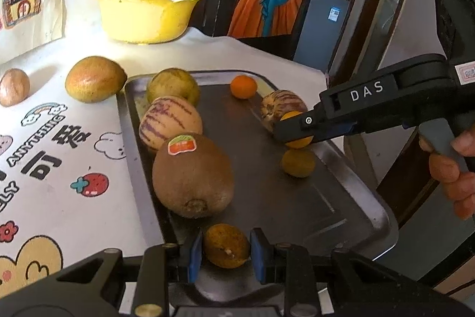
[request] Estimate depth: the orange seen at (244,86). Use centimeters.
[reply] ~31.3 cm
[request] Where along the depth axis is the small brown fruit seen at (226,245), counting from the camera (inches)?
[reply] ~5.0 in
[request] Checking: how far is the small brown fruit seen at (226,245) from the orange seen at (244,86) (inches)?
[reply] ~9.2 in
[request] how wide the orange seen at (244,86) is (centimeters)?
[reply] ~3.4 cm
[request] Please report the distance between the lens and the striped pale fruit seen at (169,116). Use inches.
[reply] ~7.8 in
